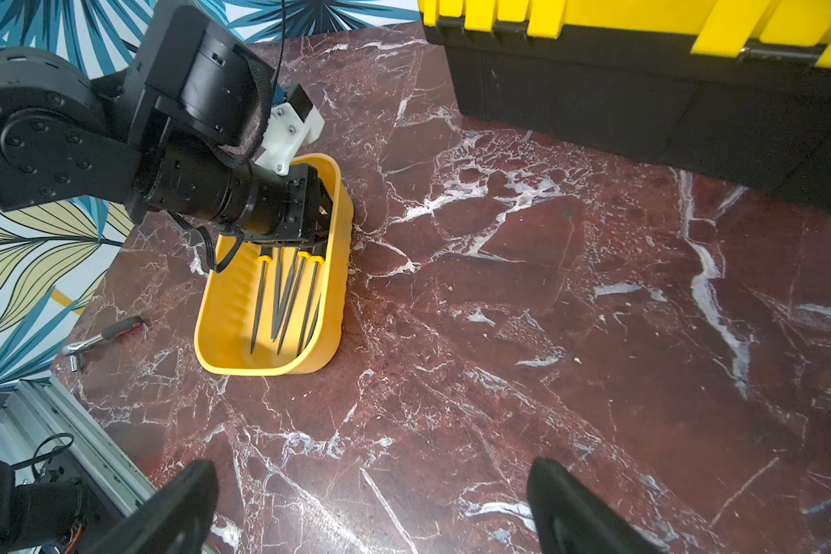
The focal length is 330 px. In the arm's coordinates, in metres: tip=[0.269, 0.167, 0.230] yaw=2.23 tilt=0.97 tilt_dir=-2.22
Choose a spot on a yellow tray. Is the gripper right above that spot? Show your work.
Yellow tray: pixel (227, 309)
Going straight down, the gripper lands at: (465, 468)
Offset right in the picture ≈ -0.261 m
Offset up in the picture ≈ 0.159 m
Picture right, in the arm's axes = (cos(yaw), sin(yaw)) = (cos(2.23), sin(2.23)) = (-0.612, 0.790)
Picture up, in the arm's axes = (-sin(yaw), cos(yaw)) = (-0.790, -0.612)
Move = offset right × picture right + offset up × picture up = -0.261 × (-0.612, 0.790) + 0.159 × (-0.790, -0.612) = (0.034, -0.303) m
Goal = tip + move = (0.269, 0.167) + (0.034, -0.303) = (0.303, -0.136) m
Length of the move = √(0.034² + (-0.303)²) = 0.305 m
Lined up (within 0.02 m)? 0.305 ≥ 0.02, so no
